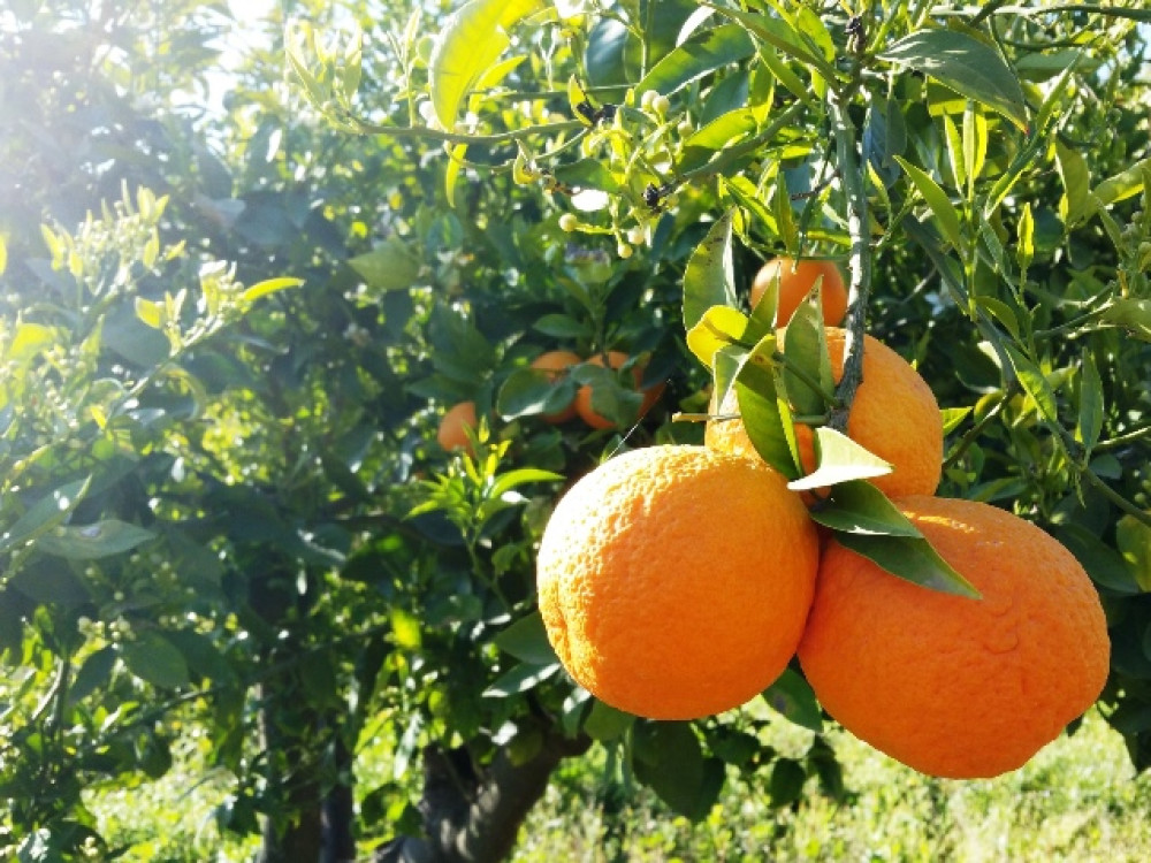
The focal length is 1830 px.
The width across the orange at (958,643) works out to 8.3 centimetres.
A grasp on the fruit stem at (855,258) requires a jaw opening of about 0.5 centimetres.
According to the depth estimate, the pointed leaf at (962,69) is 53.6 centimetres from the camera.
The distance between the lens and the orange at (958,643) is 48.9 centimetres.
